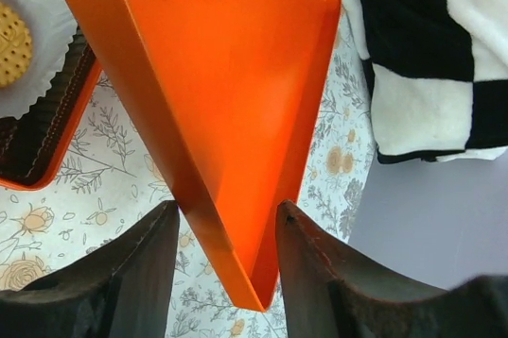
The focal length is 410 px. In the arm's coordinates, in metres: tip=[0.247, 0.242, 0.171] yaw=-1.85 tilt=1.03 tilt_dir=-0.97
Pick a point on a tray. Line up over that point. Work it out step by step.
Tray: at (5, 150)
Where the gripper would land: (40, 161)
Error right in the image: about -0.025 m
Error up in the image: about 0.011 m
Image right, in the arm's axes = (cos(yaw), sin(yaw)) = (cos(-1.85), sin(-1.85)) = (-0.276, -0.961)
Image up, in the arm's axes = (-sin(yaw), cos(yaw)) = (0.961, -0.276)
Move = error right * image right + error up * image up = -0.025 * (-0.276, -0.961) + 0.011 * (0.961, -0.276) = (0.017, 0.021) m
Goal = tip + move = (0.247, 0.242) + (0.017, 0.021) = (0.264, 0.263) m
Distance to move = sqrt(0.017^2 + 0.021^2) = 0.027 m
Lined up before the move (within 0.02 m)? 0.027 >= 0.02, so no
